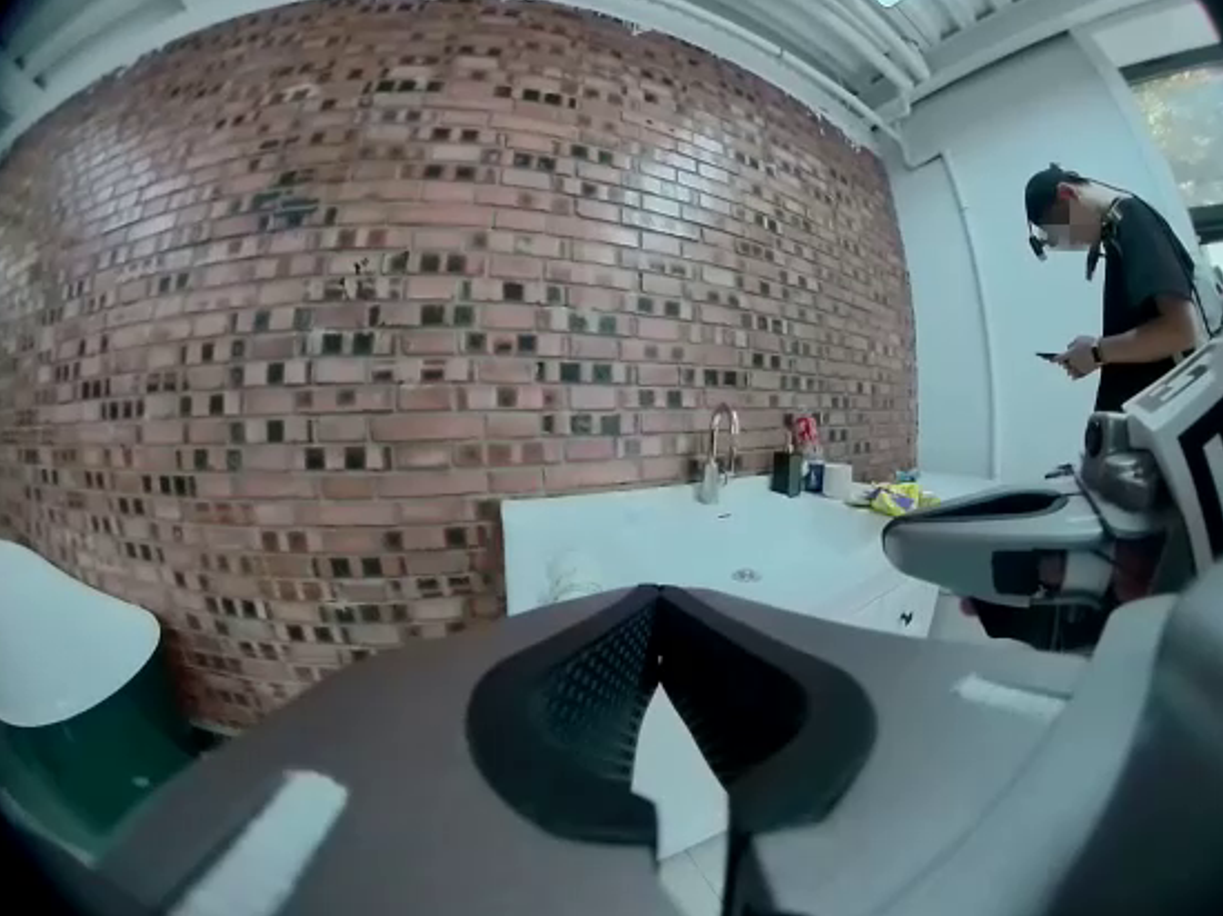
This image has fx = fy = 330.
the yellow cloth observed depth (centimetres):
69.4
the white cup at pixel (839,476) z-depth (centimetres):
89.3
